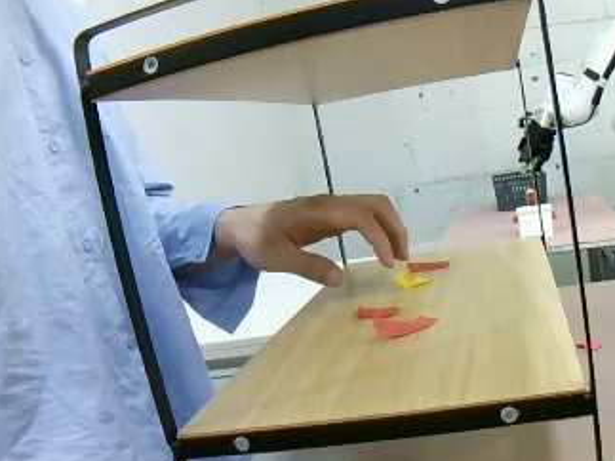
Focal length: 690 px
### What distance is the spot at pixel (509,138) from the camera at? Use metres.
Roughly 3.491 metres

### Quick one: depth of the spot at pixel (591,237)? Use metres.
Roughly 1.820 metres

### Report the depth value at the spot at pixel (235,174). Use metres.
Roughly 2.868 metres

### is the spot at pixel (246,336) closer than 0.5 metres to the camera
No

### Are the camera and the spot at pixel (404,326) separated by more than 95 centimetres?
No

